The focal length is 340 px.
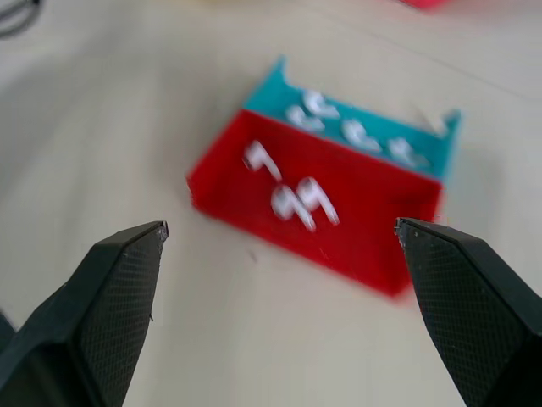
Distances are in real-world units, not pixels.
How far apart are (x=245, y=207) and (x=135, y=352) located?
0.178 m

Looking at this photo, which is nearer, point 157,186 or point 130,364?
point 130,364

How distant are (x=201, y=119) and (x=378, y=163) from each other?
160mm

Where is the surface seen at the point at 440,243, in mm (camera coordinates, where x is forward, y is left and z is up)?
(79, -42, -10)

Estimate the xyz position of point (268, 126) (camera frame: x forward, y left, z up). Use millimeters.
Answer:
(264, -1, 60)

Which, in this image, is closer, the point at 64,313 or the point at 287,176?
the point at 64,313

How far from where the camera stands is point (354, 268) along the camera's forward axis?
0.226 m

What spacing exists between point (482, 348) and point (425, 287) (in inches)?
0.92

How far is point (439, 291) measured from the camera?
0.080m

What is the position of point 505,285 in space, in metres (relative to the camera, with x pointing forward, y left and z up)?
(0.063, -0.046, -0.016)

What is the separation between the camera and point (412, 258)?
96mm

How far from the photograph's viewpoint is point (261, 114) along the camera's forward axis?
259 millimetres

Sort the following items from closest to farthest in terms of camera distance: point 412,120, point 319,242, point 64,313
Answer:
point 64,313
point 319,242
point 412,120

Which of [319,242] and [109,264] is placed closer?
[109,264]

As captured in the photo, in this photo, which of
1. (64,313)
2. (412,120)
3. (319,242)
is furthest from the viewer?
(412,120)

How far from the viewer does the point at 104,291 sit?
64mm

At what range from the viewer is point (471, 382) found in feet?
0.221

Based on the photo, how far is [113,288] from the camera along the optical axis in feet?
0.219

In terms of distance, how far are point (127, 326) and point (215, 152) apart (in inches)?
7.53

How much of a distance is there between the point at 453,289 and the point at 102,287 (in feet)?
0.242

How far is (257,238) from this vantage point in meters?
0.240

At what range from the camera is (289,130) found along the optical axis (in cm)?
26.1

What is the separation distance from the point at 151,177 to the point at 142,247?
0.196 metres
